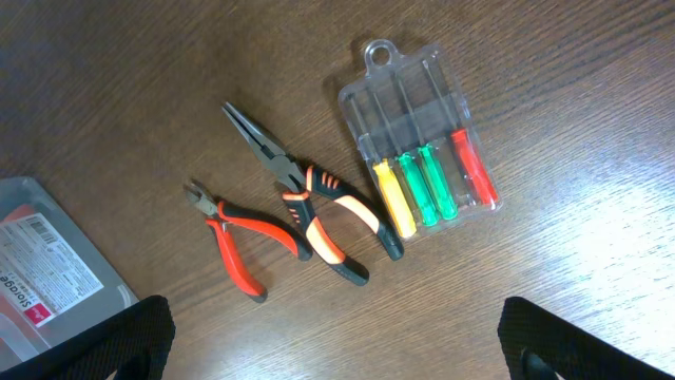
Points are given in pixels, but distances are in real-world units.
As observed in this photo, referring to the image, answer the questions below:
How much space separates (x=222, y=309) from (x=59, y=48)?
0.829ft

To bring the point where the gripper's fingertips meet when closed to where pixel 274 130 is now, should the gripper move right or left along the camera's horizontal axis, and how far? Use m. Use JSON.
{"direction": "left", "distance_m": 0.044}

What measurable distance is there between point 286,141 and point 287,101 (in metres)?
0.029

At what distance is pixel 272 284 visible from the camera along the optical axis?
289mm

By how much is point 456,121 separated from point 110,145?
0.273 metres

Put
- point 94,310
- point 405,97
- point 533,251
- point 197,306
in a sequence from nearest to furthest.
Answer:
point 405,97
point 533,251
point 94,310
point 197,306

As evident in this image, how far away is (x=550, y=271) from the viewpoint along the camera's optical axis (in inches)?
9.59

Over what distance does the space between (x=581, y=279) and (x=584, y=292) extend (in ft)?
0.037

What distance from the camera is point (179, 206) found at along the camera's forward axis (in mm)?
286

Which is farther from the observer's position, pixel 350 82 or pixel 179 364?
pixel 179 364

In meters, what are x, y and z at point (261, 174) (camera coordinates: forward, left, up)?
(0.265, 0.057, 0.011)

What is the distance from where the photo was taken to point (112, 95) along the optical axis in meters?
0.272

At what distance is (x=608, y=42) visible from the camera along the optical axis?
20.2cm

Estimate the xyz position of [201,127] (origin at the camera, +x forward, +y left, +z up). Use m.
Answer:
(0.264, 0.102, 0.048)

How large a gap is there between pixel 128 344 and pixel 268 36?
0.215 metres

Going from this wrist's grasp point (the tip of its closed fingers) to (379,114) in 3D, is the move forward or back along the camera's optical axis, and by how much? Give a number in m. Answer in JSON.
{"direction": "forward", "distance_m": 0.130}

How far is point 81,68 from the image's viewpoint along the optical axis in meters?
0.271

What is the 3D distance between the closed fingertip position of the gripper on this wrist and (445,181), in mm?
162

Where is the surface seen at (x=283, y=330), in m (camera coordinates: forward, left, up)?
(0.299, 0.045, -0.125)

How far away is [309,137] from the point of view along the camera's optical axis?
9.87 inches

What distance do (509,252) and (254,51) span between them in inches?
9.16

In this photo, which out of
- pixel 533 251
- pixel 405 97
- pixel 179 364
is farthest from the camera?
pixel 179 364

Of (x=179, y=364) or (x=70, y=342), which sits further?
(x=179, y=364)

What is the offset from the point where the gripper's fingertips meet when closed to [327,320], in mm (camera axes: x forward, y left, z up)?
(193, 6, -76)

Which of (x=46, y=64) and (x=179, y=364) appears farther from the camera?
(x=179, y=364)

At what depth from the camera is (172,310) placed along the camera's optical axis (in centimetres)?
31.7

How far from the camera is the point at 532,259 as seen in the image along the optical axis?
9.59 inches
